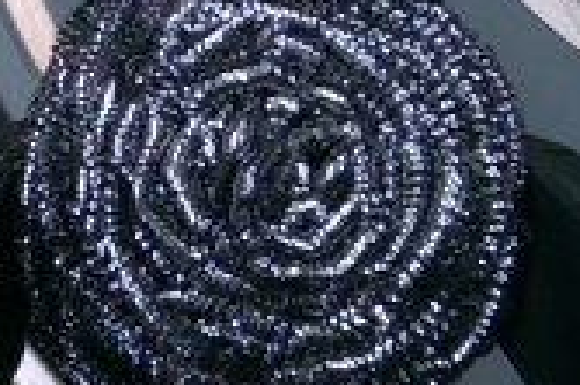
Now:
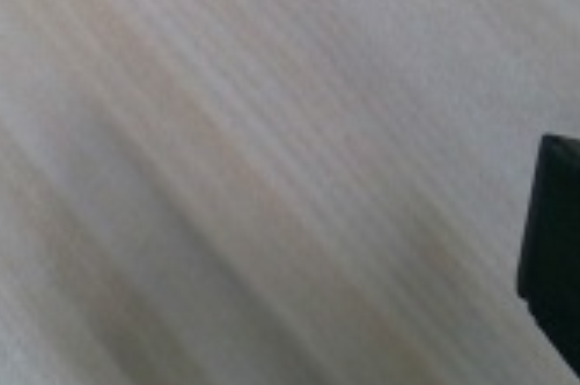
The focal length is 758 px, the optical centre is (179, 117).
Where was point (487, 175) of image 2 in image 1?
out of view
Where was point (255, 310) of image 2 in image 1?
out of view
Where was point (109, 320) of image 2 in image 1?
out of view
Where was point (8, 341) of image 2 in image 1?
out of view
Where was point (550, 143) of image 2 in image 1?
on the gripper
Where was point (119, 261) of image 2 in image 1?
out of view
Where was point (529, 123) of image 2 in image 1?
out of view
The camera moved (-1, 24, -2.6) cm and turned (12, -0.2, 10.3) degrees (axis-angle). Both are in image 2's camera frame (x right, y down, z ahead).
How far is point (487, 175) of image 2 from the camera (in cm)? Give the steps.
In image 1: out of view, so can't triangulate
Estimated depth ≈ 12.4 cm
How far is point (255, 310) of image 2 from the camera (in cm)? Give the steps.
In image 1: out of view, so can't triangulate
Estimated depth ≈ 12.3 cm
